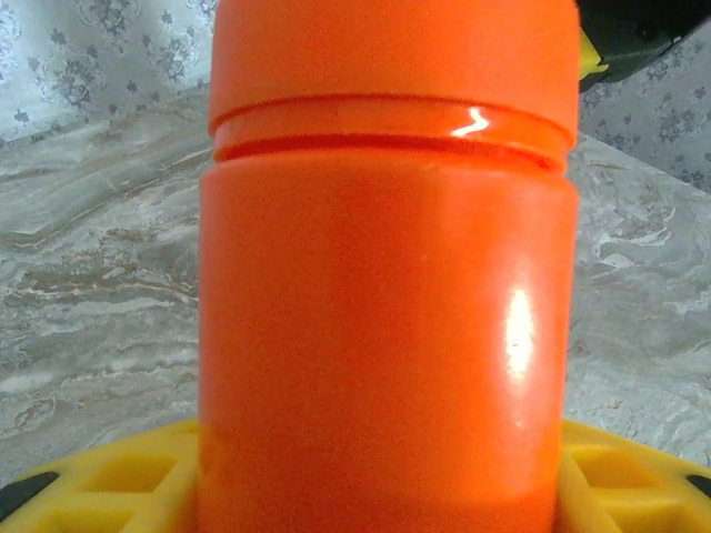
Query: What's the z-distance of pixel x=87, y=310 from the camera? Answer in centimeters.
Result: 31.6 cm
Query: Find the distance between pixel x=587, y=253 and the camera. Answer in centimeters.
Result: 43.6 cm
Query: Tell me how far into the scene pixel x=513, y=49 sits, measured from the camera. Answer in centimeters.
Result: 5.0 cm
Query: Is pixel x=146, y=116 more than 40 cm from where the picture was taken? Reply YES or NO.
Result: YES
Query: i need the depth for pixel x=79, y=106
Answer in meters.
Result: 0.469 m
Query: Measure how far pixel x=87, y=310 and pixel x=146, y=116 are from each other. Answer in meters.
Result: 0.274 m
